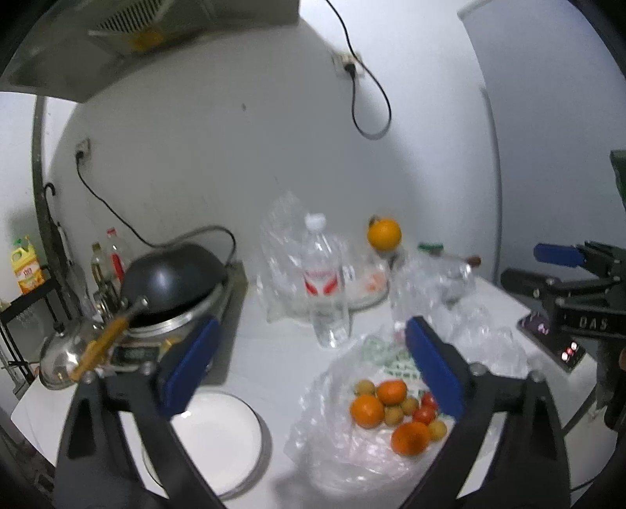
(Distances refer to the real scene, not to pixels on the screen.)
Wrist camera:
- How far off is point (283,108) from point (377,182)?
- Close to 14.1 inches.
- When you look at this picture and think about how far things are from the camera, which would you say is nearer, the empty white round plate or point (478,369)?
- The closer one is point (478,369).
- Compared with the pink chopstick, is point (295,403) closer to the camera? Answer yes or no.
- I can't spot any pink chopstick.
